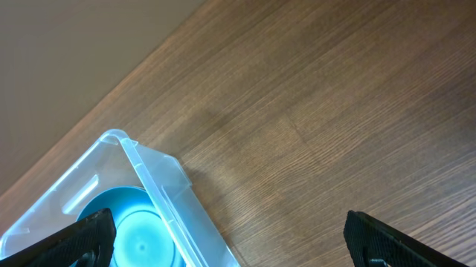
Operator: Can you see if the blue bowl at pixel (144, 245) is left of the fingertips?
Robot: Yes.
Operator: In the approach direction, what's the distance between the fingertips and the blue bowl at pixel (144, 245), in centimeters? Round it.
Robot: 20 centimeters.
